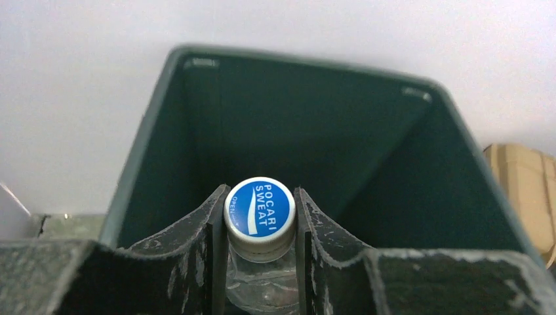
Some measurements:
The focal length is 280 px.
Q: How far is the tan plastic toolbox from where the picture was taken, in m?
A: Roughly 0.469 m.
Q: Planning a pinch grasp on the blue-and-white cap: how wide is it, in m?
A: Close to 0.026 m.
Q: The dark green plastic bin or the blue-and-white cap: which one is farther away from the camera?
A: The dark green plastic bin, I'd say.
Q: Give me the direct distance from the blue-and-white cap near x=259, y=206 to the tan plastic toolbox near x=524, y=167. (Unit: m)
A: approx 0.553 m
